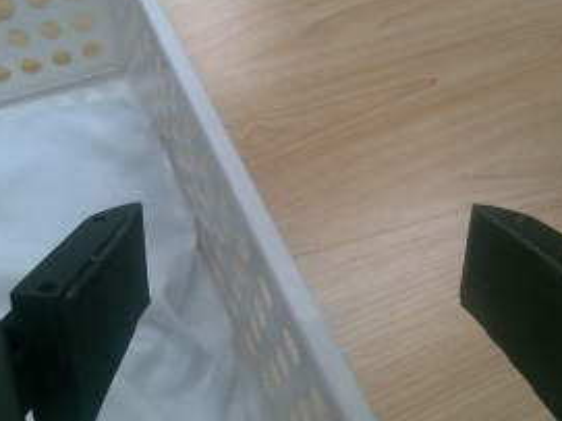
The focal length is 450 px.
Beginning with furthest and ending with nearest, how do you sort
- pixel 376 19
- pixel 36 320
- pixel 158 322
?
1. pixel 376 19
2. pixel 158 322
3. pixel 36 320

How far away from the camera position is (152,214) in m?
0.162

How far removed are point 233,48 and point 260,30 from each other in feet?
0.071

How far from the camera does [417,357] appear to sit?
169 millimetres

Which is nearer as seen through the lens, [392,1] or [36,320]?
[36,320]

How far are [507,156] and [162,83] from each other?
0.165 metres

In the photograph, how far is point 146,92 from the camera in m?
0.184

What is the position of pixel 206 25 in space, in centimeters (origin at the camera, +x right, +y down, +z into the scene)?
(-4.2, -10.3, 24.8)

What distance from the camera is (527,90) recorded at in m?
0.243

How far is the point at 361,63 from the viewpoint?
243 millimetres

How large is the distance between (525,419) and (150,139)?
170 mm

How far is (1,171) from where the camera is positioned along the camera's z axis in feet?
0.528

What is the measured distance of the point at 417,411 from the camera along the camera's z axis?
159mm

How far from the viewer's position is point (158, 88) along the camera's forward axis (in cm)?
15.6

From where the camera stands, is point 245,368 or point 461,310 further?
point 461,310

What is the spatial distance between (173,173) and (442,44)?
17.7 centimetres

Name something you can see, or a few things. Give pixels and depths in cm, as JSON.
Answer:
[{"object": "basket wall", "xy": [241, 245], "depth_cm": 11.7}]

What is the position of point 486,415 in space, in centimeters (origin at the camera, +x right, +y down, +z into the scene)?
(7.2, 7.2, 16.1)
